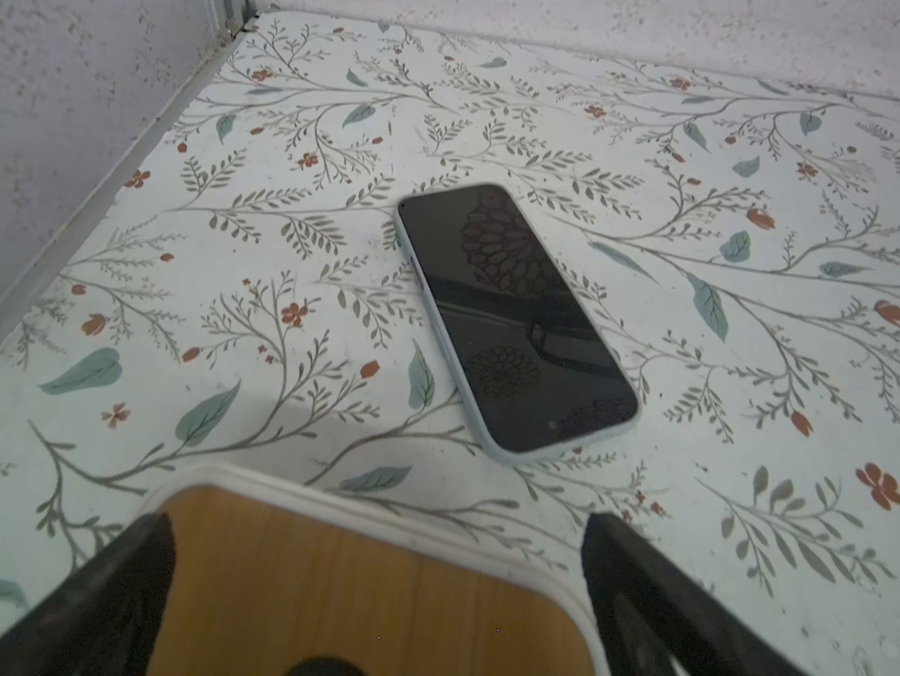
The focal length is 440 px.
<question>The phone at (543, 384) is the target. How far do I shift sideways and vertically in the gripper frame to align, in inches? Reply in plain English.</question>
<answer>You'd move 2.6in to the right and 1.2in down.</answer>
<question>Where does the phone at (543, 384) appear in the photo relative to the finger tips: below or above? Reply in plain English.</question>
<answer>The phone at (543, 384) appears above the finger tips in the photo.</answer>
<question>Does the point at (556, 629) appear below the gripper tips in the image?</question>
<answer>Yes.</answer>
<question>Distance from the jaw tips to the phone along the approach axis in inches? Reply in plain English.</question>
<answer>Estimated 3.4in.</answer>
